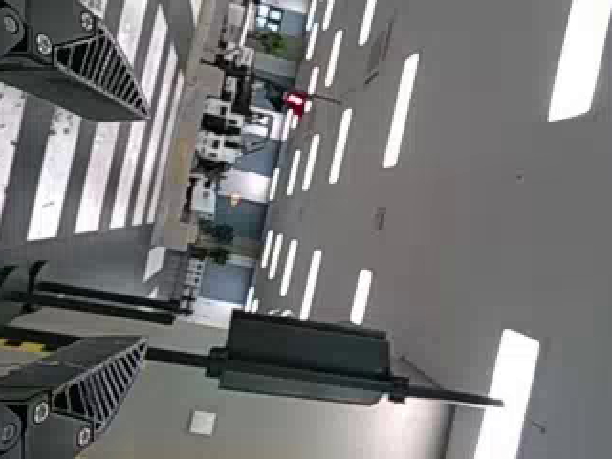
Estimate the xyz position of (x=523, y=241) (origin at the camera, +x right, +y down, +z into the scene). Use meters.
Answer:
(1.231, 0.071, 2.372)

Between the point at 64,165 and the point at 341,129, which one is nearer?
the point at 64,165

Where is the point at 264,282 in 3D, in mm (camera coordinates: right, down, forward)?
(-924, 1177, 9257)

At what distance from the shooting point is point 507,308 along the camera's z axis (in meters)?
2.371

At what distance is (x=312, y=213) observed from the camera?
291.08 inches

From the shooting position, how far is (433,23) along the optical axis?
4.197 metres

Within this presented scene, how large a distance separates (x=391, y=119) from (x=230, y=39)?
445.4 centimetres

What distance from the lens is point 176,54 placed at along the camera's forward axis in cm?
505.8

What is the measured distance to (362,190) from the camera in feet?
17.064

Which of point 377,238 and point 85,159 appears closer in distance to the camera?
point 85,159

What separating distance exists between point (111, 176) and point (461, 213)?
282.8 centimetres

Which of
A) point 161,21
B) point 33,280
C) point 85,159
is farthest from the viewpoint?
point 161,21

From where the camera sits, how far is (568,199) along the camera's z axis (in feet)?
6.957

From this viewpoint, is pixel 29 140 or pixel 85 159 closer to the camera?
pixel 29 140

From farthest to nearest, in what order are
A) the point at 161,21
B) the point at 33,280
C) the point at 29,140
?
the point at 161,21, the point at 33,280, the point at 29,140

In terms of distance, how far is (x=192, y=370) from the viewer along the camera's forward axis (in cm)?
223.7

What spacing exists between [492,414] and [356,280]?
8.447ft

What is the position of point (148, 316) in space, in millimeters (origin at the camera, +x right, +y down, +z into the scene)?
(-879, 485, 2279)

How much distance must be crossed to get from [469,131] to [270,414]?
7.989 ft

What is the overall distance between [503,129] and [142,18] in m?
2.980

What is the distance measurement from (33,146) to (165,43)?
2.817 meters

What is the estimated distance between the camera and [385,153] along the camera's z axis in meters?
4.691

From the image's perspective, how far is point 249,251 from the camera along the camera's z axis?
9808mm
